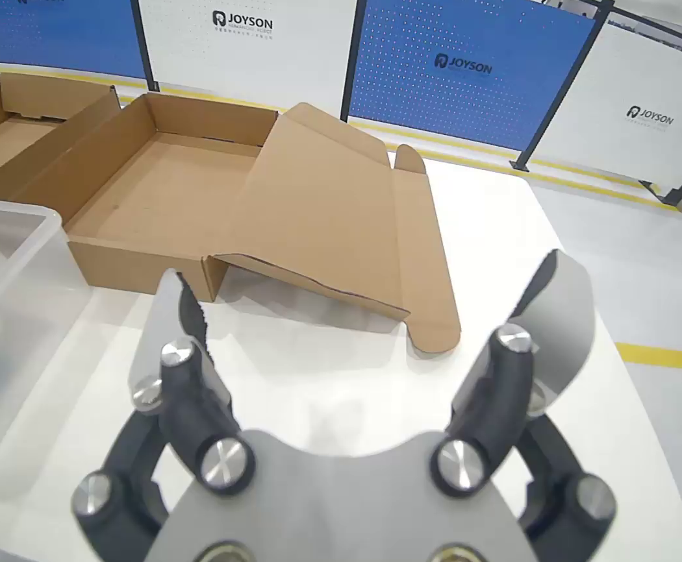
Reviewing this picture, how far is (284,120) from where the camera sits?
45.7 cm

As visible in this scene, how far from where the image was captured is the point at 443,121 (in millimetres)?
2194

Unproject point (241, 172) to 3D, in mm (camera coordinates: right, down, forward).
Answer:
(-149, -163, 461)

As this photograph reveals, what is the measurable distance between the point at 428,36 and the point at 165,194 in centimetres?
215.5

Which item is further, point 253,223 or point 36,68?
point 36,68

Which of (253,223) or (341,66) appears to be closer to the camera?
(253,223)

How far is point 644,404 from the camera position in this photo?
1115 millimetres

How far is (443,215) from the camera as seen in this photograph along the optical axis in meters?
0.47

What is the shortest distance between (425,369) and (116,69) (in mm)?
3077

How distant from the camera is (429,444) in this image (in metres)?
0.06

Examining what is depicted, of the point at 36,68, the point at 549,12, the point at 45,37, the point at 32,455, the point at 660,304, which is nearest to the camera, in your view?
the point at 32,455

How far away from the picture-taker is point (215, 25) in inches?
74.74

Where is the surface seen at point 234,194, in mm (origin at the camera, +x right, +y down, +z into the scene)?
(-148, -121, 429)

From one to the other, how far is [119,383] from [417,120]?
8.068 ft

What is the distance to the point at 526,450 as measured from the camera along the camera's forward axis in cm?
8.2

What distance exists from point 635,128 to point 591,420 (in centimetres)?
279.4

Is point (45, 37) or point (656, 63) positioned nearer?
point (656, 63)

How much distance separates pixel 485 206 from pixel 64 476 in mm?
580

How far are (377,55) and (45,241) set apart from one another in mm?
2297

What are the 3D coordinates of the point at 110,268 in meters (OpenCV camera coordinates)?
(-0.220, -0.011, 0.294)

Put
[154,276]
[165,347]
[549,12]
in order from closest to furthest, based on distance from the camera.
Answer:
[165,347], [154,276], [549,12]

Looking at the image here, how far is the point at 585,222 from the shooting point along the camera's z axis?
1.88 metres

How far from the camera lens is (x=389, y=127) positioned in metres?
2.28
